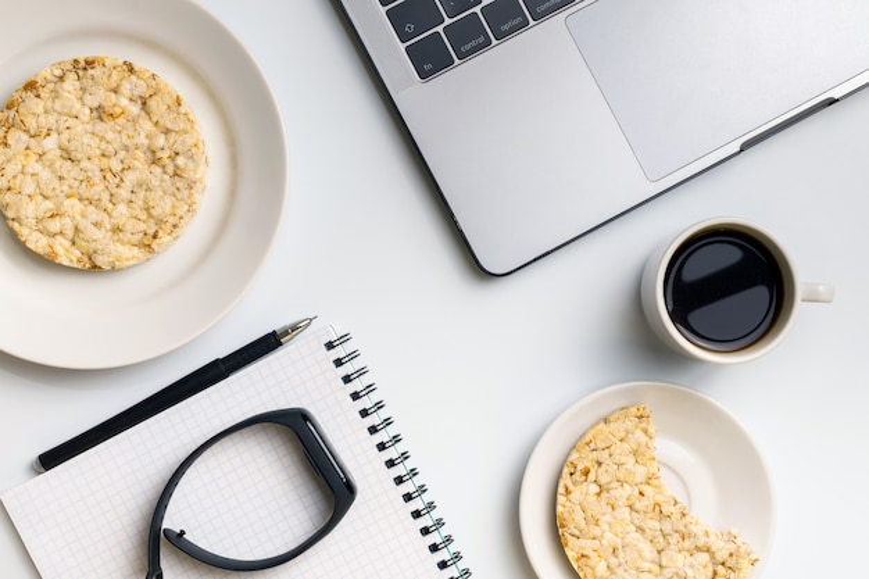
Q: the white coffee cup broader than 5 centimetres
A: yep
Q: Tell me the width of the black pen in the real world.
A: approx. 0.8 centimetres
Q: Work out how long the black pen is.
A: approx. 14.0 centimetres
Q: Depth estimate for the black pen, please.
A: approx. 65.0 centimetres
